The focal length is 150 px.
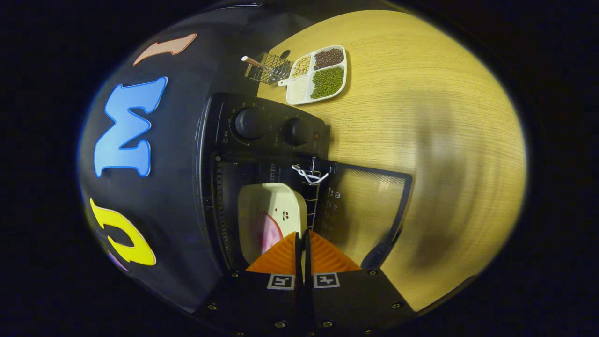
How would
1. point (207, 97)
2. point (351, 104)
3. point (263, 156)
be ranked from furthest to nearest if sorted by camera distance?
point (207, 97) → point (351, 104) → point (263, 156)

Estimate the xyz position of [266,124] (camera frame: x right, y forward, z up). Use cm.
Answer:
(-3.5, 14.5, 5.6)

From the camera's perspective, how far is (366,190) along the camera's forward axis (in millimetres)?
184

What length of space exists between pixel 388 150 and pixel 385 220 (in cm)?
10.5

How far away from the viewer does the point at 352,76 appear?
0.19 m

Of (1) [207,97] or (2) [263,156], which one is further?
(1) [207,97]

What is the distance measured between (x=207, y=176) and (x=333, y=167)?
147 millimetres

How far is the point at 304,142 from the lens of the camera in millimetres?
187

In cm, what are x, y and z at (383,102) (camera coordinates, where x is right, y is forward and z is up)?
(11.4, 16.5, 10.9)

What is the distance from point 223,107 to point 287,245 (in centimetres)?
15.1

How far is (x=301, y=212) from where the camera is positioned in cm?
13.5

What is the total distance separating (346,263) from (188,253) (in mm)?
551

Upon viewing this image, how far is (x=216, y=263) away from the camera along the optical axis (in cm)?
13.7

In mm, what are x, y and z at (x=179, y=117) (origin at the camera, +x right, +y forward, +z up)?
(-348, 297, 178)

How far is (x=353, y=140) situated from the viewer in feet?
0.69

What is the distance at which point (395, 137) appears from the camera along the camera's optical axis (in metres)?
0.16

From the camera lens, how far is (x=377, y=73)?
0.518ft

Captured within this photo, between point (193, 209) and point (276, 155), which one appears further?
point (193, 209)

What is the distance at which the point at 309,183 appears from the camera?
190mm

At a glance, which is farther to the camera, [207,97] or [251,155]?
[207,97]

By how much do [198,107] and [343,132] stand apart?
411 mm

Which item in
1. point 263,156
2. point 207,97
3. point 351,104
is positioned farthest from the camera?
point 207,97

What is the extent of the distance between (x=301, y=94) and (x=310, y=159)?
0.16m
